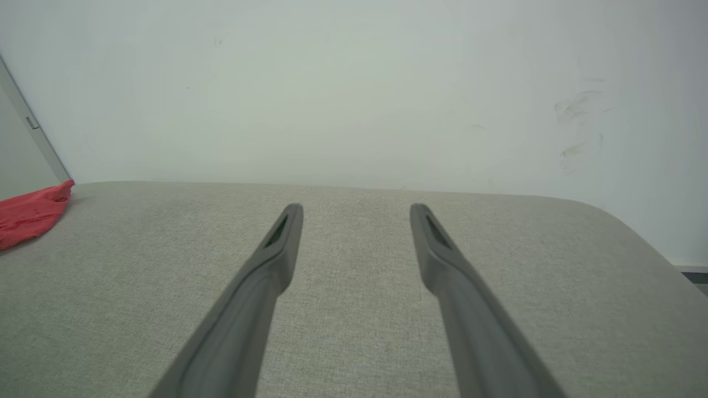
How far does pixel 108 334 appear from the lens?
0.796 feet

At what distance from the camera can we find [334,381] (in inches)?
8.13

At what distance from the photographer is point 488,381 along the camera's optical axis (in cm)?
5.3

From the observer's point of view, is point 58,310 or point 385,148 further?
point 385,148

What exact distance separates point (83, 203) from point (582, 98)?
3.212 ft

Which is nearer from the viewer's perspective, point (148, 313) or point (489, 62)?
point (148, 313)

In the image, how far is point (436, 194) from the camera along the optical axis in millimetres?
467

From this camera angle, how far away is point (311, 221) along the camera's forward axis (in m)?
0.39

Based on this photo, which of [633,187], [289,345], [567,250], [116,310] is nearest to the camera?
[289,345]

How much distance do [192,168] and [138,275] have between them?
19.87 inches

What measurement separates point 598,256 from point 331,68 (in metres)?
0.54

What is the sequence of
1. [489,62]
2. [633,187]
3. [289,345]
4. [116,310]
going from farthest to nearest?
[633,187], [489,62], [116,310], [289,345]

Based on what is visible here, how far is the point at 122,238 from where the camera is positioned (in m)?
0.36

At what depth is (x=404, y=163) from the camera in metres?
0.64

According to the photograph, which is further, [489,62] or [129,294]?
[489,62]

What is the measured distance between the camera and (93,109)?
69.4 centimetres

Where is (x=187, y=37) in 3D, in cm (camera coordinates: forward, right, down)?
(57.3, -35.9, -34.3)

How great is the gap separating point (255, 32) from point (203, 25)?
11.6 cm

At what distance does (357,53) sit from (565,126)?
0.46m

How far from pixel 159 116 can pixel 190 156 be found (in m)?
0.12

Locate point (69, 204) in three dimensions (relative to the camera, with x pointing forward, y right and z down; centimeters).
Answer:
(47.9, -52.8, 1.7)

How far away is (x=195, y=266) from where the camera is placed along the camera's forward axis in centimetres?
31.5

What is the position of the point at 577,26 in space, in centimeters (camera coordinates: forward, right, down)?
(46.6, 40.7, -30.7)
